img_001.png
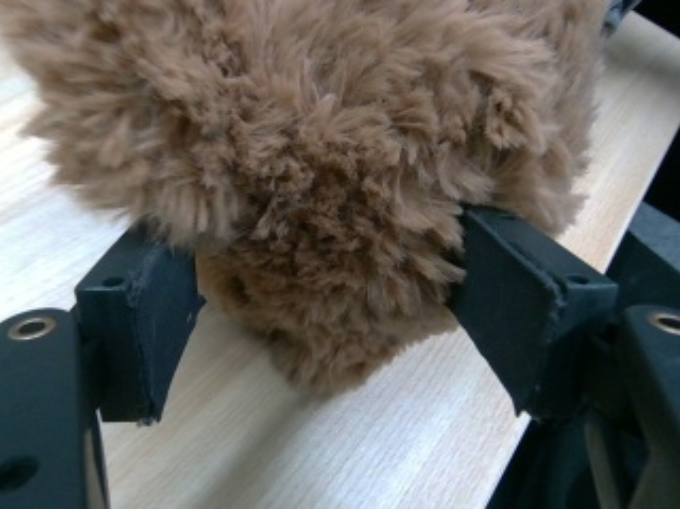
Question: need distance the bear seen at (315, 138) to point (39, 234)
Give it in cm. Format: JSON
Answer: {"estimate_cm": 11.5}

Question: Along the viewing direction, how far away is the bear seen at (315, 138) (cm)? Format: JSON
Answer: {"estimate_cm": 8.6}

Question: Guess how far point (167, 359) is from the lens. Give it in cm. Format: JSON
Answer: {"estimate_cm": 8.5}

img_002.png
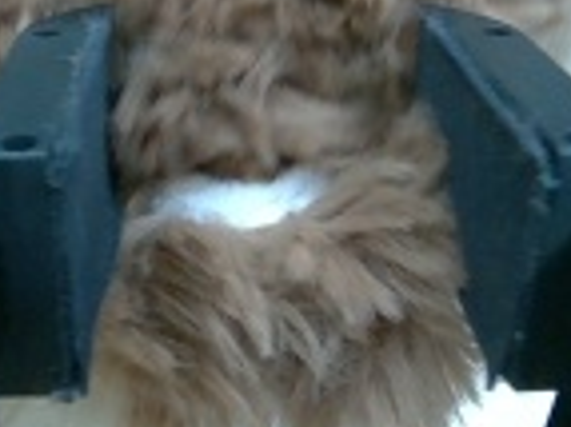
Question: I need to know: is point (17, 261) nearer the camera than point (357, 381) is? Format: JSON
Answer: {"estimate": true}

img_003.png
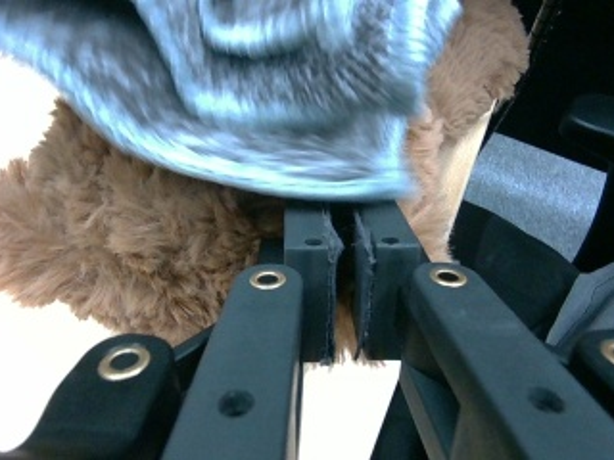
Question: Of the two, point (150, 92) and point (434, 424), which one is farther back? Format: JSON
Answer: {"estimate": "point (150, 92)"}

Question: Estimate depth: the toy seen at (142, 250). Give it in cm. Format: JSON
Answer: {"estimate_cm": 11.3}

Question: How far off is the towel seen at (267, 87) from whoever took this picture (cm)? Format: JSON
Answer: {"estimate_cm": 11.7}

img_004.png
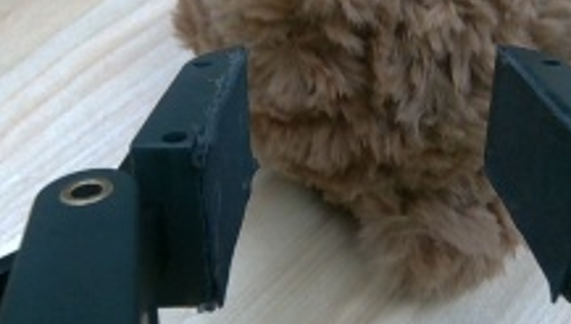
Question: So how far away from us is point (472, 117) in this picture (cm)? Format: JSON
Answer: {"estimate_cm": 13.1}

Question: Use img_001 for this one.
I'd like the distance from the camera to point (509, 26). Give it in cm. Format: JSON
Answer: {"estimate_cm": 9.3}

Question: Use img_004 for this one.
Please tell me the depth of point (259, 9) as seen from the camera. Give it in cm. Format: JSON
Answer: {"estimate_cm": 12.6}

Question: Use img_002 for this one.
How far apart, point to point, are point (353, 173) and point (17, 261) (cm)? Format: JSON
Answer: {"estimate_cm": 4.6}

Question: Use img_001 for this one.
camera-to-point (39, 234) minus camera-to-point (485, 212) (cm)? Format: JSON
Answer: {"estimate_cm": 4.8}

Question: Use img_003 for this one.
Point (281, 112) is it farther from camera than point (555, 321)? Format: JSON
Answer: {"estimate": false}

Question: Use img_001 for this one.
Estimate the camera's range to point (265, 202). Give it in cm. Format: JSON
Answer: {"estimate_cm": 9.0}

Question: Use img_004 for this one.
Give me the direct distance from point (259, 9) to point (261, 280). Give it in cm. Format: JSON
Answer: {"estimate_cm": 8.1}

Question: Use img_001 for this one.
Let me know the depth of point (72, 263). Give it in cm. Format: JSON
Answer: {"estimate_cm": 14.5}

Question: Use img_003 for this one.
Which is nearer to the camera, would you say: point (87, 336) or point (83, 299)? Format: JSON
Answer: {"estimate": "point (83, 299)"}

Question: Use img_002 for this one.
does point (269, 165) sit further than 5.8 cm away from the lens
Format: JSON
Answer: {"estimate": true}

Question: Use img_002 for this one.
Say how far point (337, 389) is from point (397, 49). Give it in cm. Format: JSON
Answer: {"estimate_cm": 4.4}

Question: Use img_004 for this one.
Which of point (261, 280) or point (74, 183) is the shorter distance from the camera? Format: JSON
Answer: {"estimate": "point (74, 183)"}

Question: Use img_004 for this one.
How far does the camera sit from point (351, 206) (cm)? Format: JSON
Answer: {"estimate_cm": 17.2}

